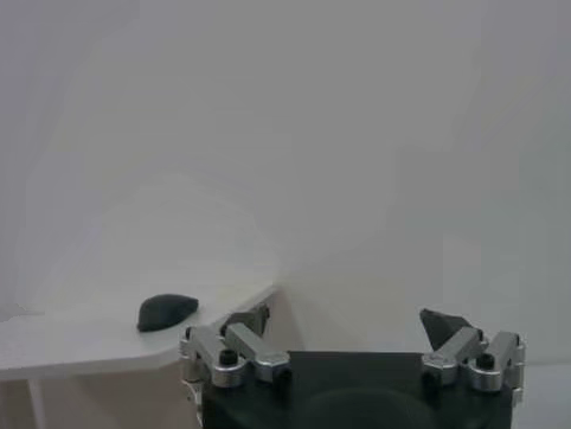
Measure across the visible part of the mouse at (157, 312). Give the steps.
Physical span ≈ 7.2 cm
Opposite edges: (139, 312), (192, 312)
Apparent span = 192 − 139 = 53 px
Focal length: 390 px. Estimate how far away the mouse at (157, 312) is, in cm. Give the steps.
Depth = focal length × physical span / apparent span = 390 × 7.2 / 53 = 53.0 cm
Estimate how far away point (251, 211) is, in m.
0.74
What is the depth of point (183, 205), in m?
0.77
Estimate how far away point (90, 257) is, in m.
0.82
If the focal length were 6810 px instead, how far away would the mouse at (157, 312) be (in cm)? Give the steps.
Depth = focal length × physical span / apparent span = 6810 × 7.2 / 53 = 925.1 cm
